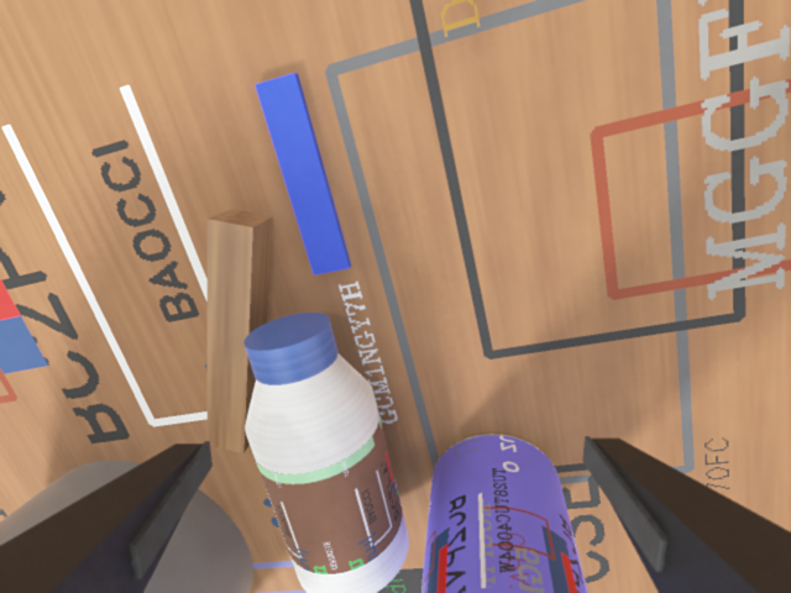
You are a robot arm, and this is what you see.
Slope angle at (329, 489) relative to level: 22°
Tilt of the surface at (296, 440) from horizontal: 29°
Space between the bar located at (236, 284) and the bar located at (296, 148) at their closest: 1.0 centimeters
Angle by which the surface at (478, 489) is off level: 90°
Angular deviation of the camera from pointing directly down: 23°
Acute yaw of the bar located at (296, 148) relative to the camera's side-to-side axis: 76°
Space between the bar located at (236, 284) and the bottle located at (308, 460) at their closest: 0.4 centimeters
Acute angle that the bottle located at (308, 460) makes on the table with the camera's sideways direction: 79°
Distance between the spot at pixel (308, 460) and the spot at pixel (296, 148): 10.4 centimeters
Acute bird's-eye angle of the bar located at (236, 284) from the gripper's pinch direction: 80°
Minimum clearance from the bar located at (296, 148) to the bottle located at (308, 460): 1.4 centimeters
